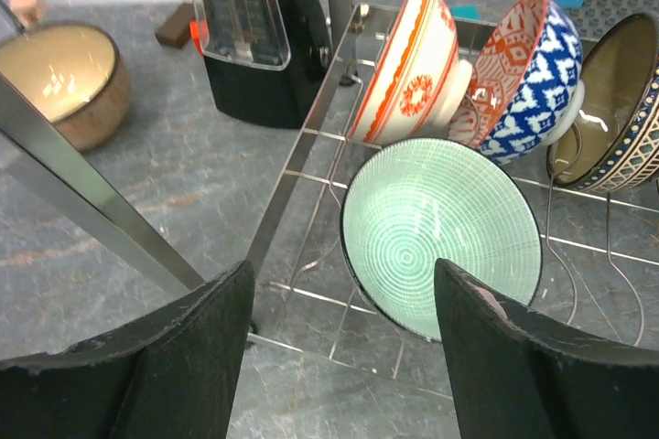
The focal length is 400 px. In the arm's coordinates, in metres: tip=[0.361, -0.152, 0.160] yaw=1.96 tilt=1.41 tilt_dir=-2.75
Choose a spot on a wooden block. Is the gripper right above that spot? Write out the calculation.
Wooden block: at (172, 34)
Going straight down, the gripper lands at: (352, 352)
Offset right in the picture ≈ -0.188 m
Offset up in the picture ≈ 0.330 m
Picture right, in the arm's axes = (cos(yaw), sin(yaw)) = (cos(1.96), sin(1.96)) = (-0.379, 0.925)
Picture up, in the arm's axes = (-sin(yaw), cos(yaw)) = (-0.925, -0.379)
Move = offset right × picture right + offset up × picture up = -0.188 × (-0.379, 0.925) + 0.330 × (-0.925, -0.379) = (-0.234, -0.299) m
New position = tip + move = (0.361, -0.152) + (-0.234, -0.299) = (0.127, -0.451) m
Length of the move = √((-0.234)² + (-0.299)²) = 0.380 m
Lined up (within 0.02 m)? 0.380 ≥ 0.02, so no
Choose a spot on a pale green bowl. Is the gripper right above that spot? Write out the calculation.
Pale green bowl: at (437, 206)
Going straight down, the gripper lands at: (352, 352)
Offset right in the picture ≈ 0.051 m
Offset up in the picture ≈ 0.059 m
Picture right, in the arm's axes = (cos(yaw), sin(yaw)) = (cos(1.96), sin(1.96)) = (-0.379, 0.925)
Picture up, in the arm's axes = (-sin(yaw), cos(yaw)) = (-0.925, -0.379)
Move = offset right × picture right + offset up × picture up = 0.051 × (-0.379, 0.925) + 0.059 × (-0.925, -0.379) = (-0.074, 0.025) m
New position = tip + move = (0.361, -0.152) + (-0.074, 0.025) = (0.287, -0.127) m
Length of the move = √((-0.074)² + 0.025²) = 0.078 m
Lined up (within 0.02 m)? 0.078 ≥ 0.02, so no
